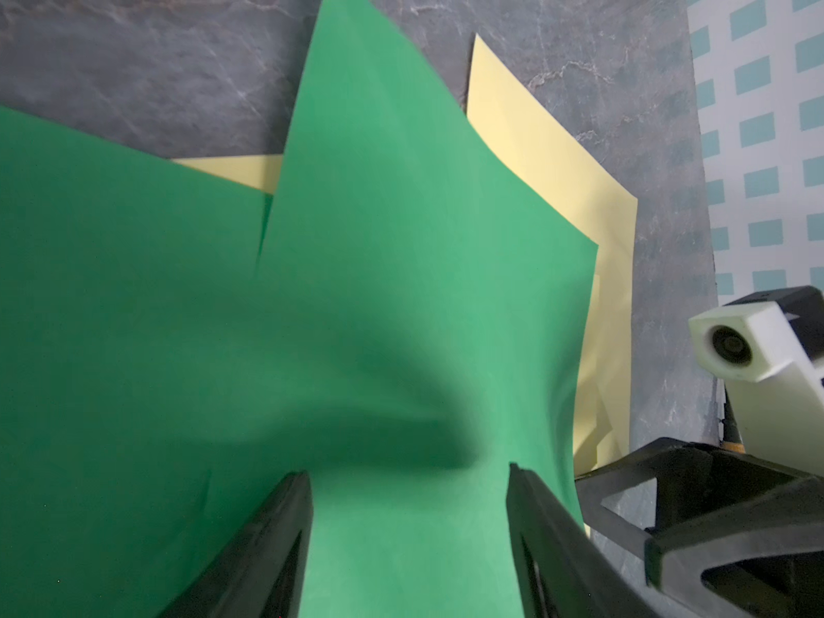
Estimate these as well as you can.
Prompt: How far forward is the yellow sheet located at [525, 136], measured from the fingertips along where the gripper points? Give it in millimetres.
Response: 127

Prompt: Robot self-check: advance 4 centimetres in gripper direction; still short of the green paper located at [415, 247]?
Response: yes

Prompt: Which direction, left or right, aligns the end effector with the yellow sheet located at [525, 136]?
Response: right

